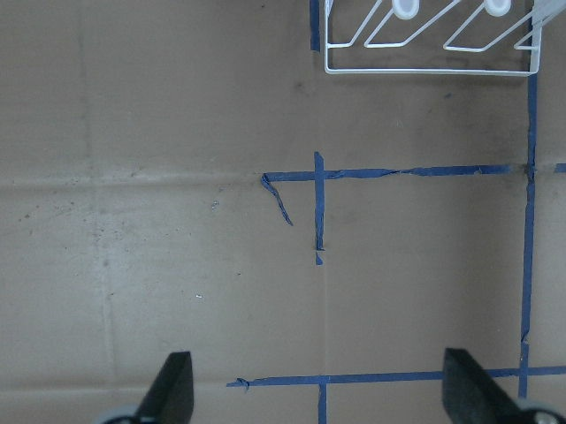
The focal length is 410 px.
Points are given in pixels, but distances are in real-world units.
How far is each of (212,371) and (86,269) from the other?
0.187m

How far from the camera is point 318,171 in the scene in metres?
0.460

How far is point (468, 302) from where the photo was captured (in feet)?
1.568

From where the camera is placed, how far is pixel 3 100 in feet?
1.469

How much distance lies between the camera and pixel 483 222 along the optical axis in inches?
18.43

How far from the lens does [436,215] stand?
18.37 inches

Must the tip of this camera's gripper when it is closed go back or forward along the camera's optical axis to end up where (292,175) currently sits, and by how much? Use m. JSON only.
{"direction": "forward", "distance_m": 0.300}

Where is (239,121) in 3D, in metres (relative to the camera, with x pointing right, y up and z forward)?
(-0.050, 0.100, 0.453)

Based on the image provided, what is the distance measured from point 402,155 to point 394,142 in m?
0.017

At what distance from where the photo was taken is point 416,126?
45.6cm

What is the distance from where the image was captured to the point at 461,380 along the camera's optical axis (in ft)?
0.425

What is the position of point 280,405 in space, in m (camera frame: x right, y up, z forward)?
(-0.005, -0.230, 0.488)

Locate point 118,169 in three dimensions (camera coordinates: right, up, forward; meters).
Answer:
(-0.185, 0.048, 0.457)

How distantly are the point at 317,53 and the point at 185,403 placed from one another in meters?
0.396

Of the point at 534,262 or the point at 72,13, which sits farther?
the point at 534,262

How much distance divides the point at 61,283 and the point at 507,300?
0.515 m

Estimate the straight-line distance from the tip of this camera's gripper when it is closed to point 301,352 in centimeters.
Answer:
33.9

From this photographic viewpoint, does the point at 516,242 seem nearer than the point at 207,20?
No

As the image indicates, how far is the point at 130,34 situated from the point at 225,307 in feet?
1.051

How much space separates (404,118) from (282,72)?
144 mm

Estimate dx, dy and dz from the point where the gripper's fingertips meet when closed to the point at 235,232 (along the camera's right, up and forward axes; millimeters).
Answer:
(-68, 34, 306)

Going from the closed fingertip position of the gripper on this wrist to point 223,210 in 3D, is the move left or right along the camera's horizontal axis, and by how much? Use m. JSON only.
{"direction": "left", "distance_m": 0.081}

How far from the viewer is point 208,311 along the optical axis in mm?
475

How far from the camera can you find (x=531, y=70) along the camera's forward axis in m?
0.448
